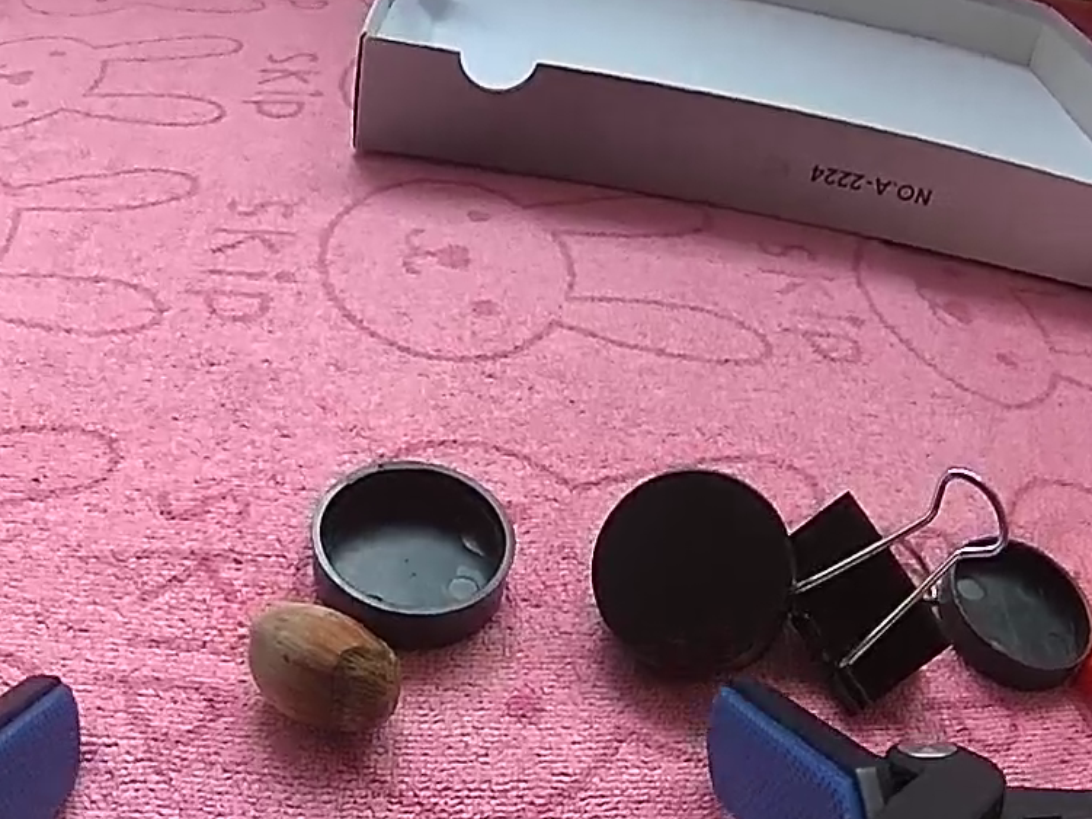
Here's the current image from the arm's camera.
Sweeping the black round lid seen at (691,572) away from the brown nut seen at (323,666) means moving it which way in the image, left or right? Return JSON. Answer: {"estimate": "right"}
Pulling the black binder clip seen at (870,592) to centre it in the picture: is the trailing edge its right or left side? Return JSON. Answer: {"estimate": "right"}
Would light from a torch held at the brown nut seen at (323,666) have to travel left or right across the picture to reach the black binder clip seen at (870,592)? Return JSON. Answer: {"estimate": "right"}
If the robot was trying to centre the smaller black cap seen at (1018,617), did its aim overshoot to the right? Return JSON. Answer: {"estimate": "no"}
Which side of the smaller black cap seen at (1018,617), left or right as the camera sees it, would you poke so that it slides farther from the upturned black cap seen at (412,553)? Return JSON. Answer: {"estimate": "left"}
